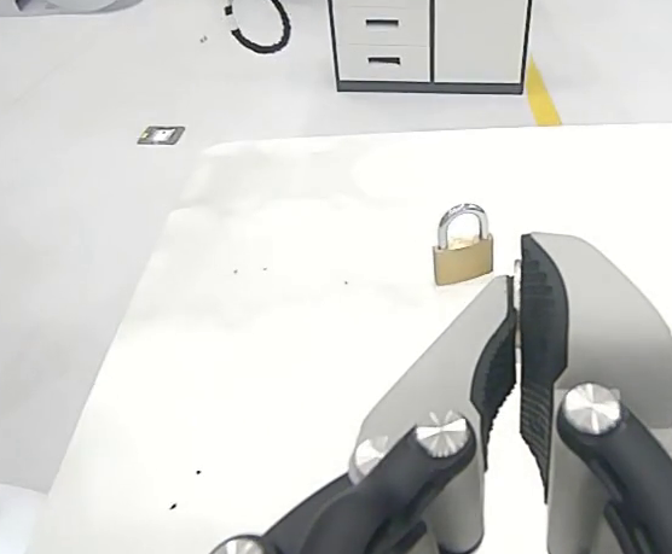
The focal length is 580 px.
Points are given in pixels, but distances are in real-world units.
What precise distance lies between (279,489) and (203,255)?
0.744 ft

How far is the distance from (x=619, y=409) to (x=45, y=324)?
1702 millimetres

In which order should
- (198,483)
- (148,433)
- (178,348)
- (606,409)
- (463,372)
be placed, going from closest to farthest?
(606,409) → (463,372) → (198,483) → (148,433) → (178,348)

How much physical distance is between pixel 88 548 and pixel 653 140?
1.869 feet

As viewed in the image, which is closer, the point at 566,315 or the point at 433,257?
the point at 566,315

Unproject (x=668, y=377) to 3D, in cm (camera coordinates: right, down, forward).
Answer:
(5.5, 1.7, 8.7)

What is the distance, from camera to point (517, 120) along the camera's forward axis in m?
2.210

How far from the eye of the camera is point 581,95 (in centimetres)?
233.6

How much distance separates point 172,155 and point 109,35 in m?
1.474

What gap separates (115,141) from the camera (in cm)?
232.5

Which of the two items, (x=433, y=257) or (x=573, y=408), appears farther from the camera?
(x=433, y=257)

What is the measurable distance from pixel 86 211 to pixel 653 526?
2086 millimetres

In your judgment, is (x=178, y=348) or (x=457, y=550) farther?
(x=178, y=348)

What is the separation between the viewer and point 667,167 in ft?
1.644

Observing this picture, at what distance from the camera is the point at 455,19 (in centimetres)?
218.6

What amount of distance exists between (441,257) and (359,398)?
0.120 m

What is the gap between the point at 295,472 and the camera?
0.323 meters

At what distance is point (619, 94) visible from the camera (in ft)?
7.625

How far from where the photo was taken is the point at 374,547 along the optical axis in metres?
0.075

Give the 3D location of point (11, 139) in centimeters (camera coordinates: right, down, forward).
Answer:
(-118.7, -51.8, 245.8)

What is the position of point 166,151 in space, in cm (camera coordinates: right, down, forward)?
(-57.4, -44.6, 222.3)

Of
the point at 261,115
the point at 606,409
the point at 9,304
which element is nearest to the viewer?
the point at 606,409

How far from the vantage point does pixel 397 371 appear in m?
0.364
